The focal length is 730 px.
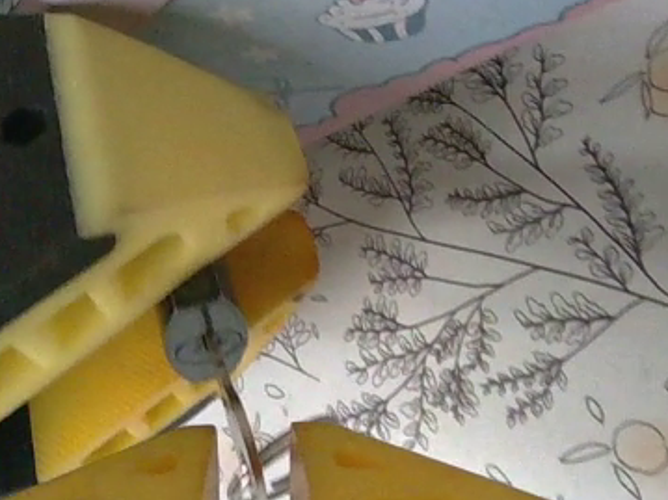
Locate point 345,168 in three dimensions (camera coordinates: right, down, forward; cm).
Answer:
(0.3, -2.1, 18.7)

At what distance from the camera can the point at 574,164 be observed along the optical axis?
0.152m

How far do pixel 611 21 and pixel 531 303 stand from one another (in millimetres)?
60

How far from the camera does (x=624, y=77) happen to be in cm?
14.8

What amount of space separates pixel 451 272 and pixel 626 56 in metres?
0.057

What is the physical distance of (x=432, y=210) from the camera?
0.558 feet

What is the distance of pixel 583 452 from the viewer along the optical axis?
5.71 inches

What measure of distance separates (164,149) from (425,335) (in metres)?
0.094

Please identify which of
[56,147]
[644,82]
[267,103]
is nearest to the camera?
[56,147]

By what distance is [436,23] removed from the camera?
0.111 m

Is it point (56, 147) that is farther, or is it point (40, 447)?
point (40, 447)

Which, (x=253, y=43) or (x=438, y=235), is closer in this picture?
(x=253, y=43)

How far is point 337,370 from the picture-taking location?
0.181 meters

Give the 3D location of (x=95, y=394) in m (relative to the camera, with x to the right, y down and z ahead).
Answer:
(-0.040, 0.024, 0.120)

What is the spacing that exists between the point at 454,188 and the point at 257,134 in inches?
2.98

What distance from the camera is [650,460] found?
0.138 metres

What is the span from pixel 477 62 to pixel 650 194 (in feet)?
0.146

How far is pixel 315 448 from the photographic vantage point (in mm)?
84

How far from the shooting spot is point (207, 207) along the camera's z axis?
9.1 cm

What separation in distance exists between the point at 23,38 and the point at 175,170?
0.028 metres

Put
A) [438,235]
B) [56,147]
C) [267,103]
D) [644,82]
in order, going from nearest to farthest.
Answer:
[56,147]
[267,103]
[644,82]
[438,235]

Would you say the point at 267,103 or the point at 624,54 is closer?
the point at 267,103

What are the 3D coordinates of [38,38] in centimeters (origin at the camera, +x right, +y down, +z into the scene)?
(-3.9, -2.8, 9.0)
